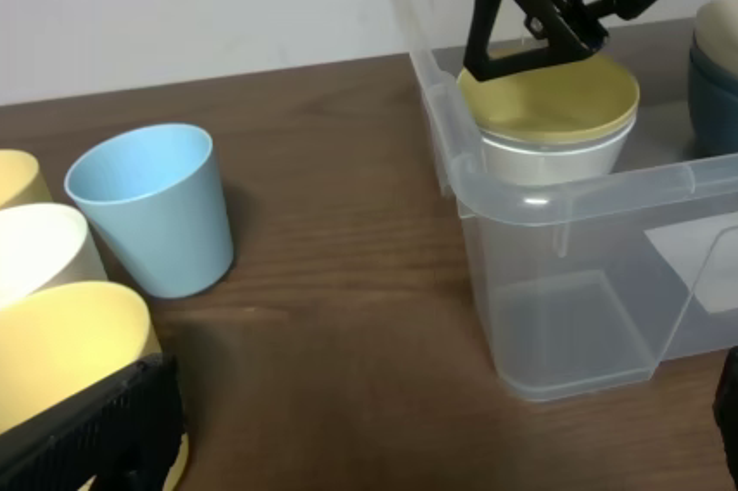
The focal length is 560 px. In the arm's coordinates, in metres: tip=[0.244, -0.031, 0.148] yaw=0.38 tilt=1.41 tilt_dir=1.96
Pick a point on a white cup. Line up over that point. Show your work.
White cup: pixel (21, 251)
Going straight down, the gripper lands: below the image
Error right in the image ~ -0.216 m
Error up in the image ~ 0.151 m
Image right, in the arm's axes = (cos(yaw), sin(yaw)) = (cos(0.38), sin(0.38)) = (0.929, 0.371)
Image up, in the arm's axes = (-sin(yaw), cos(yaw)) = (-0.371, 0.929)
Move = error right * image right + error up * image up = -0.216 * (0.929, 0.371) + 0.151 * (-0.371, 0.929) = (-0.257, 0.060) m
New position = tip + move = (0.244, -0.031) + (-0.257, 0.060) = (-0.013, 0.029) m
Length of the move = sqrt((-0.257)**2 + 0.060**2) = 0.264 m
Lined up to begin with (within 0.02 m)? 0.264 >= 0.02, so no
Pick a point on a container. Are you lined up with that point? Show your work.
Container: pixel (612, 265)
Going straight down, the gripper lands: below the image
Error right in the image ~ 0.063 m
Error up in the image ~ 0.095 m
Image right, in the arm's axes = (cos(yaw), sin(yaw)) = (cos(0.38), sin(0.38)) = (0.929, 0.371)
Image up, in the arm's axes = (-sin(yaw), cos(yaw)) = (-0.371, 0.929)
Move = error right * image right + error up * image up = 0.063 * (0.929, 0.371) + 0.095 * (-0.371, 0.929) = (0.023, 0.112) m
New position = tip + move = (0.244, -0.031) + (0.023, 0.112) = (0.267, 0.081) m
Length of the move = sqrt(0.023**2 + 0.112**2) = 0.114 m
Lined up (within 0.02 m)? 0.114 >= 0.02, so no
